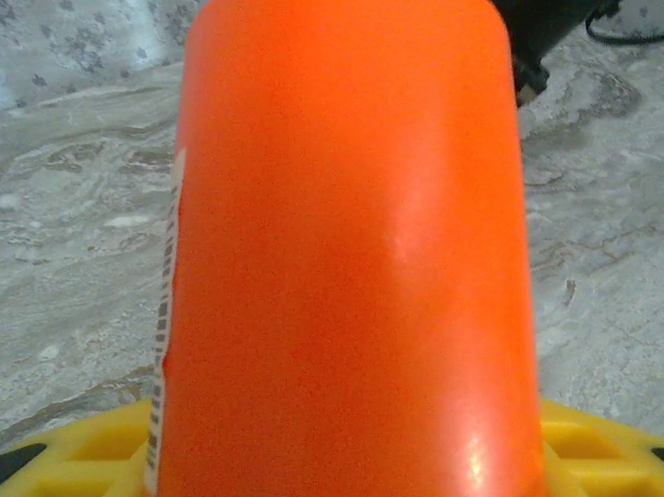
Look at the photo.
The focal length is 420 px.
Q: Which of pixel (514, 233) and pixel (539, 133) is at the front, depth-wise?
A: pixel (514, 233)
Q: Looking at this photo, what's the depth of pixel (448, 380) in centimeters? Round it. Just the number.
A: 5
Q: I'm wondering how far pixel (39, 181) is from pixel (539, 133). (in centimeters) Round it. Just the number.
A: 46
Q: From where the camera stands, is pixel (39, 181) or pixel (136, 470) closer?
A: pixel (136, 470)
Q: How far back from the lens is pixel (116, 164) in centimeters? Round it. Just the number.
A: 38
Q: What's the distance to pixel (159, 186) from the camera position in centimeters? Round it. Just the number.
A: 36
